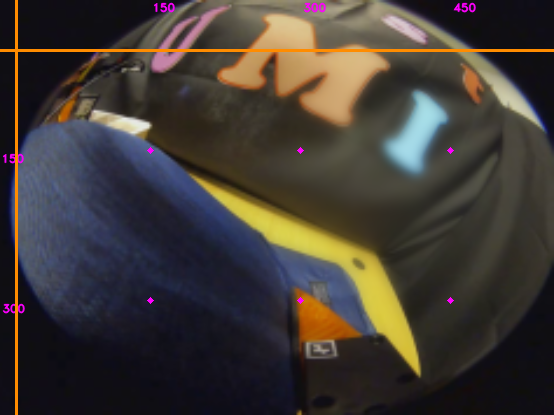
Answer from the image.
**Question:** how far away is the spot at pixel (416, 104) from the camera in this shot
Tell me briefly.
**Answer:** Depth: 34.3 centimetres.

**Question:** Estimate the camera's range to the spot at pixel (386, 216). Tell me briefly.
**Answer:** Close to 54.4 centimetres.

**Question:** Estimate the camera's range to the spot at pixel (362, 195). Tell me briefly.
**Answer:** The camera is 50.8 centimetres from the spot at pixel (362, 195).

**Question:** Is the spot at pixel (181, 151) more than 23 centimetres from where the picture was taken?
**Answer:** yes

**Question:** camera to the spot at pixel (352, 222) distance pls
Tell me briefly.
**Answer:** About 56.1 centimetres.

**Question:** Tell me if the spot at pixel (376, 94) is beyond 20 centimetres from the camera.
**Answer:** yes

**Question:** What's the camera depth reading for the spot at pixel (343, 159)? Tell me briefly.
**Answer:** Looks like 45.4 centimetres.

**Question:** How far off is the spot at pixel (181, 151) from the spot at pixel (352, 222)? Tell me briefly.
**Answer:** ~57.9 centimetres

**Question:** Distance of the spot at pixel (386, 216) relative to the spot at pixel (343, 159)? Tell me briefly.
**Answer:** Straight line: 27.3 centimetres.

